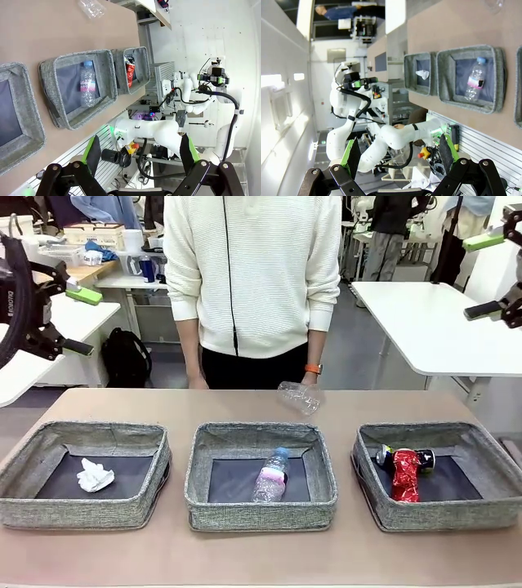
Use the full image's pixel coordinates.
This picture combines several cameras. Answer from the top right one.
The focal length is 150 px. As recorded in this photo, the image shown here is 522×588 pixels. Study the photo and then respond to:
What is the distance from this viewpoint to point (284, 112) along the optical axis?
100.47 inches

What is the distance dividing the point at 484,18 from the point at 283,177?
3139mm

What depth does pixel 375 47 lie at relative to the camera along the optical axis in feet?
7.221

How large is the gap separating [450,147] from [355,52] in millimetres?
6455

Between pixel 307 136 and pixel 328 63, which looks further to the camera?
pixel 328 63

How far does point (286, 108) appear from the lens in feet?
8.915

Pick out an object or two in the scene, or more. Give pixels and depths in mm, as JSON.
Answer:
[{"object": "bottle", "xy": [475, 78], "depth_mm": 469}]

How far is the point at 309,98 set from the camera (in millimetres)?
5013

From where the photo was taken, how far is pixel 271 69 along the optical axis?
2.074m

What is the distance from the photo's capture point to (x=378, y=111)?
2.246m

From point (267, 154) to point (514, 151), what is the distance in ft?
8.792

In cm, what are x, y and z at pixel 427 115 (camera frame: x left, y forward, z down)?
(-28.2, 112.1, 10.4)

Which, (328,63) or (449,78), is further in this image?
(328,63)

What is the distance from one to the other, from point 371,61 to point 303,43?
11.707 ft

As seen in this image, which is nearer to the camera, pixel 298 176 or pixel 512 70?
pixel 512 70

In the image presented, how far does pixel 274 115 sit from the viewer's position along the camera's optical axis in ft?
6.769

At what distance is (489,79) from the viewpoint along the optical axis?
1.480 feet

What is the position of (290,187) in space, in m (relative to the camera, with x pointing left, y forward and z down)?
(1.900, 2.029, 1.613)
